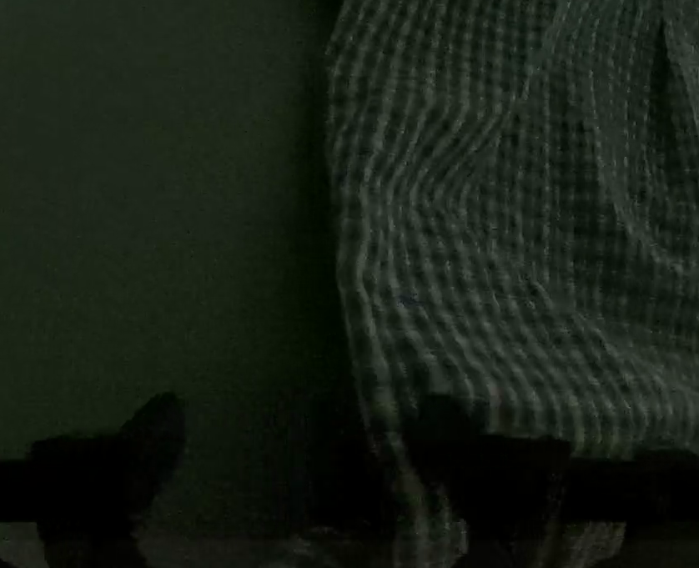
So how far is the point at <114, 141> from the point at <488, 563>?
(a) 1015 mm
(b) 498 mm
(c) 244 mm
c
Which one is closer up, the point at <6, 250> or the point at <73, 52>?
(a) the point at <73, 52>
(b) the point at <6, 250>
b
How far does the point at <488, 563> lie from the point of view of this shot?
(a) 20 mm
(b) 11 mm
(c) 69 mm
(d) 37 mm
c
